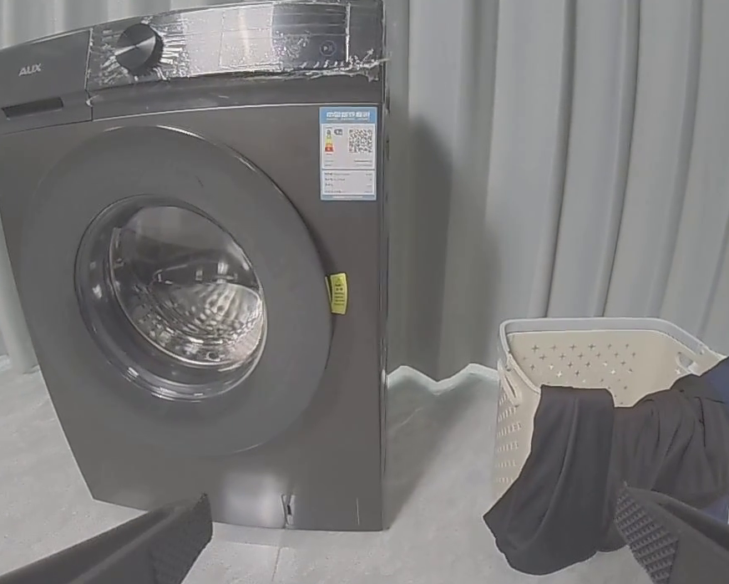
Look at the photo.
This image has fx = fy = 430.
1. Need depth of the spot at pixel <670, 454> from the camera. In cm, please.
52.2
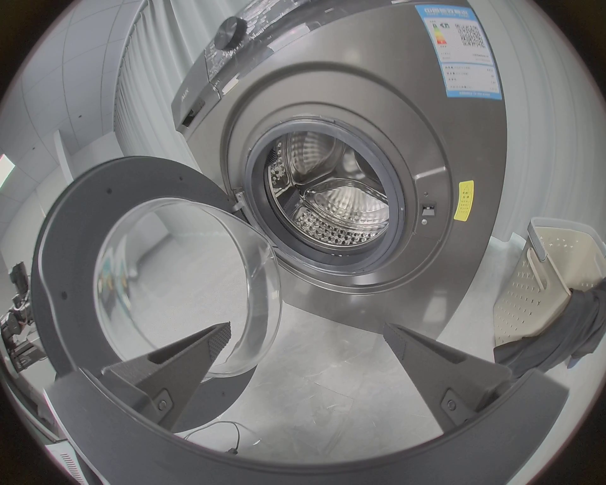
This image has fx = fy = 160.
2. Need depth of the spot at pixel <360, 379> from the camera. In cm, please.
38.7
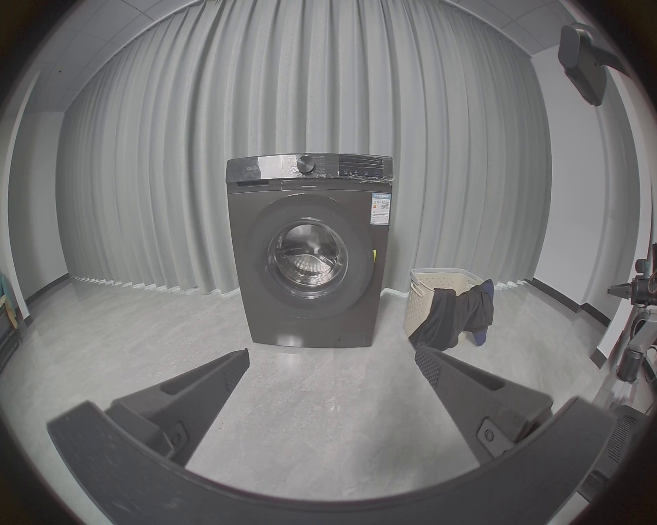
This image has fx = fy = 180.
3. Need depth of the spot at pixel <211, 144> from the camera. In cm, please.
91.7
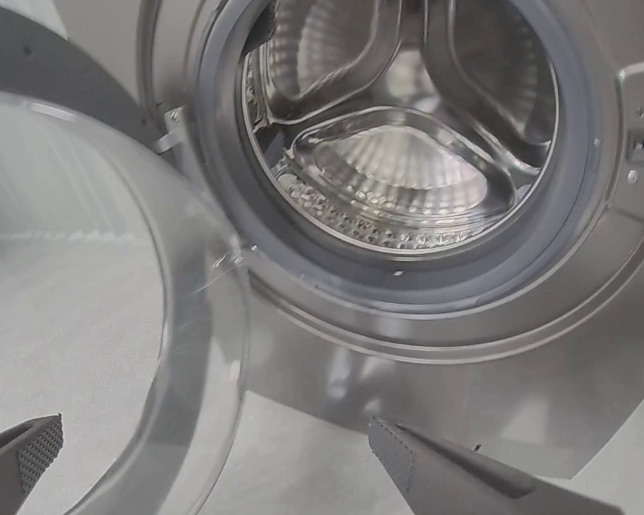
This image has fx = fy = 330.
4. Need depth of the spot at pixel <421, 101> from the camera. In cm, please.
47.7
